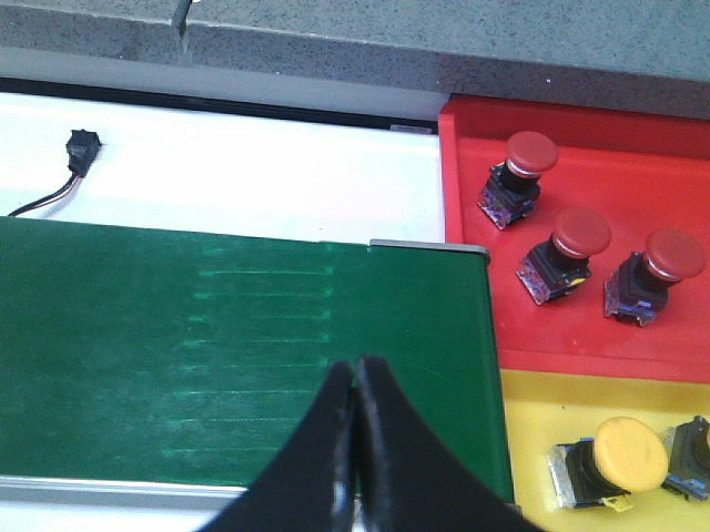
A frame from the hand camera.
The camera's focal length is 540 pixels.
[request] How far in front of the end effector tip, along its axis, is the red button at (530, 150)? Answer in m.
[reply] 0.299 m
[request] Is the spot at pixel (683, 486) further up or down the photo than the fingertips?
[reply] down
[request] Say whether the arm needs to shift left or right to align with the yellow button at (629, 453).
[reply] right
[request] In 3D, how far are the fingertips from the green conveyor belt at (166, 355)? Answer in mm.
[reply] 212 mm
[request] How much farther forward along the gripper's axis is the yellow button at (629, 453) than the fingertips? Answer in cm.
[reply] 13.2 cm
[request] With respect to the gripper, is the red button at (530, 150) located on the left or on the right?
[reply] right
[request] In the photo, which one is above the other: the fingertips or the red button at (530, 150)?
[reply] the red button at (530, 150)
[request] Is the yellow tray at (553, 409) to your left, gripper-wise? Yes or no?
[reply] no
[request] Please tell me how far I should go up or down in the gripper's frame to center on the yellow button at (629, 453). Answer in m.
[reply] 0.125 m down
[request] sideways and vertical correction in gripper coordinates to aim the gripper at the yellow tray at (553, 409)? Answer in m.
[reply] 0.131 m right; 0.158 m down
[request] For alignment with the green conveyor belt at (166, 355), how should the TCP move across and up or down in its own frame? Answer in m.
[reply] 0.105 m left; 0.086 m down
